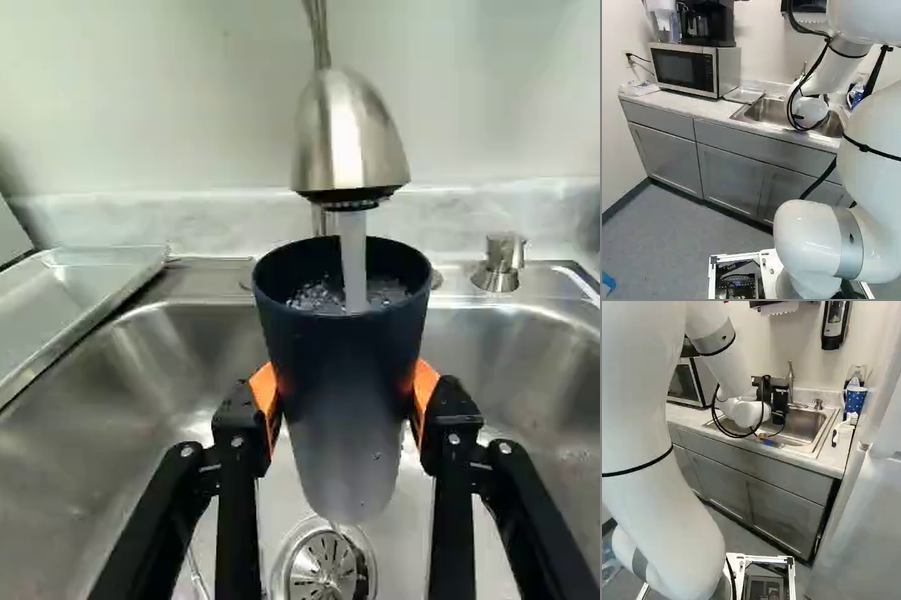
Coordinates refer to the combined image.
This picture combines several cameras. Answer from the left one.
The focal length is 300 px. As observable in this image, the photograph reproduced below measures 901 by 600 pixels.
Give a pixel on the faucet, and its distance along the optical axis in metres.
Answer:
[350, 135], 0.119 metres

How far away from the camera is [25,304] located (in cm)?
45.8

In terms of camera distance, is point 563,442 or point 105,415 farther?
point 105,415

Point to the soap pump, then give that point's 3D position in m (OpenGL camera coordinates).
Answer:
[502, 263], at (0.227, 0.042, -0.310)

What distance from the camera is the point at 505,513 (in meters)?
0.098

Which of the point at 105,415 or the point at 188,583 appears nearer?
the point at 188,583

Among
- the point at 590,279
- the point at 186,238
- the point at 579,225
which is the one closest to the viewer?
the point at 590,279

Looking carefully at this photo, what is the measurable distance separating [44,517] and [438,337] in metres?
0.440

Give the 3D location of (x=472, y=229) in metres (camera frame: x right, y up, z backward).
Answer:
(0.235, 0.097, -0.386)

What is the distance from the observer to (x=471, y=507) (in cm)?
8.9

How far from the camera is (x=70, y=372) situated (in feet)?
1.107

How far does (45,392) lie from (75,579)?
0.194 m

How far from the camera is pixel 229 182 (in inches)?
18.24

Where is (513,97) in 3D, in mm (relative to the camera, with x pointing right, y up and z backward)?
(250, 238, -326)

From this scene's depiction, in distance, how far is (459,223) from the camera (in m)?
0.386

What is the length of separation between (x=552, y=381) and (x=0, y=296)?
71.6 centimetres

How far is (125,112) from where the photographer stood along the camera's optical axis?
44.4 centimetres

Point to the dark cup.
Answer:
(345, 376)

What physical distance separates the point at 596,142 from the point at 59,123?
72.0 cm

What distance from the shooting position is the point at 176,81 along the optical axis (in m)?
0.407

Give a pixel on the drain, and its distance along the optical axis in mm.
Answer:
[324, 564], 316 mm

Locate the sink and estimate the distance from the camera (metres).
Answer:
(530, 376), 0.308 metres
